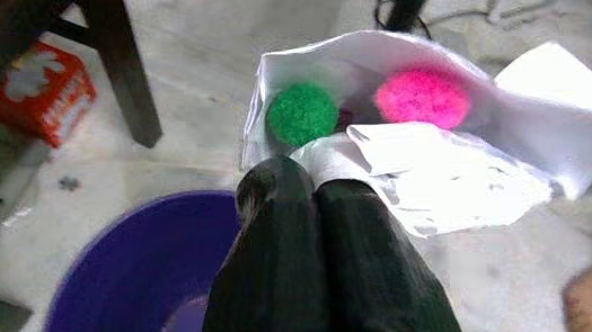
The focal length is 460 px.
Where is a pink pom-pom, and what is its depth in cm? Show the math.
Location: (421, 98)
Edge pixels: (377, 91), (470, 103)
Span in the image = sqrt((470 - 377)**2 + (103 - 91)**2) = 94 px
Physical span ~ 2.5 cm
Distance = focal length * physical span / span in the image = 460 * 2.5 / 94 = 12.2 cm
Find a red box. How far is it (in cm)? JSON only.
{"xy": [45, 96], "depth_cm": 71.7}
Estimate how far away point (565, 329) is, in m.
0.71
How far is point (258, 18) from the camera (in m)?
0.93
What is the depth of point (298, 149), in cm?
11.2
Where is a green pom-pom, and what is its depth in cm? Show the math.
Location: (301, 114)
Edge pixels: (265, 129), (332, 100)
Span in the image = sqrt((332 - 265)**2 + (129 - 100)**2) = 73 px
Physical span ~ 2.1 cm
Distance = focal length * physical span / span in the image = 460 * 2.1 / 73 = 13.2 cm
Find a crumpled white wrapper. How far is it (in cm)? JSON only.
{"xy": [440, 179], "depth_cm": 11.5}
